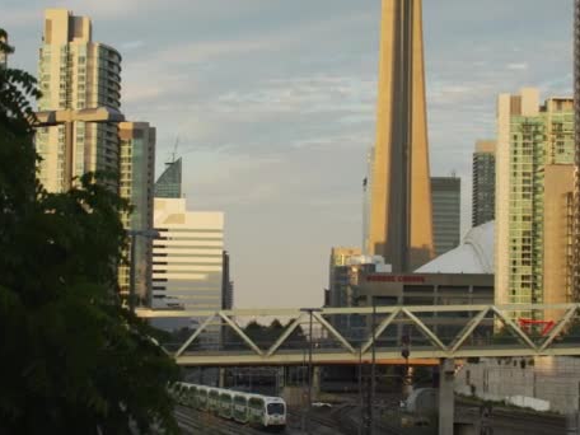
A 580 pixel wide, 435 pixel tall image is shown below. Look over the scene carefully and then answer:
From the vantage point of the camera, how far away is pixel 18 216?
18510 millimetres

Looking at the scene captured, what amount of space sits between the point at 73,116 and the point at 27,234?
1149 inches

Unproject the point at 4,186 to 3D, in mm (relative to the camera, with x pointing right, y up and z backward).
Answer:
(-3455, 377, -17322)

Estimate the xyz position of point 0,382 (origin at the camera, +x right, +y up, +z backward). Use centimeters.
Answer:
(-362, -206, -1792)

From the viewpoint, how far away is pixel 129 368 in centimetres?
2003

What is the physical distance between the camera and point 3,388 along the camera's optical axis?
17807 millimetres

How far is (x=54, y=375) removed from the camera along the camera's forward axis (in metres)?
17.7

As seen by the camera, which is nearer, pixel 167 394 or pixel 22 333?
pixel 22 333

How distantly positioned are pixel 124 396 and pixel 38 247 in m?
2.72

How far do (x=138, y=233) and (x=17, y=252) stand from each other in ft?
144

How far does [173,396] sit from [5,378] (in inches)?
187

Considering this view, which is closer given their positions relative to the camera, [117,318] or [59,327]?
[59,327]

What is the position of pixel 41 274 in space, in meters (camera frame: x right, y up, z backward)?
(-3.21, -0.73, -18.46)

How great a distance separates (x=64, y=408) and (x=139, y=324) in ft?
11.7

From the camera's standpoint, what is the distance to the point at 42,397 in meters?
18.4

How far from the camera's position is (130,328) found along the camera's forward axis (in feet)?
74.9

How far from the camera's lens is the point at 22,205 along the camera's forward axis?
60.2ft

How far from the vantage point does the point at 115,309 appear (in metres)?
21.8

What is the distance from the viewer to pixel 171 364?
827 inches

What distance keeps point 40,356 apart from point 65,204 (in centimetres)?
315
